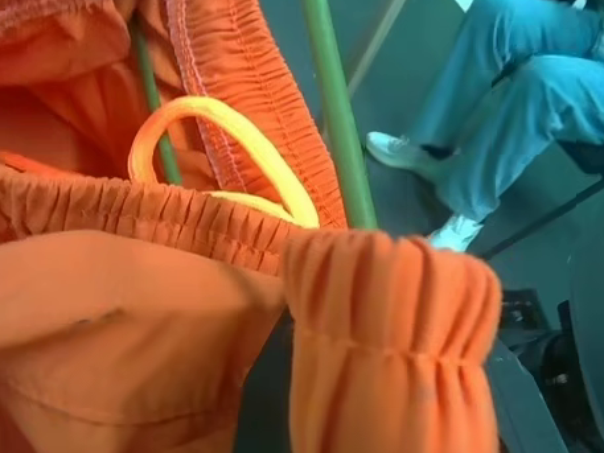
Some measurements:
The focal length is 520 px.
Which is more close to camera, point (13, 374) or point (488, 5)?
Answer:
Point (13, 374).
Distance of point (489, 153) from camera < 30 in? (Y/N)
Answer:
N.
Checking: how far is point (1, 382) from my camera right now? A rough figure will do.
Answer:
Approx. 3 in.
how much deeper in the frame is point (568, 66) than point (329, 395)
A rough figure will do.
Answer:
Approx. 38 in.
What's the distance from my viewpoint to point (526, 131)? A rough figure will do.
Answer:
Approx. 42 in.
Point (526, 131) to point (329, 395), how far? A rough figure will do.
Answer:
Approx. 44 in.
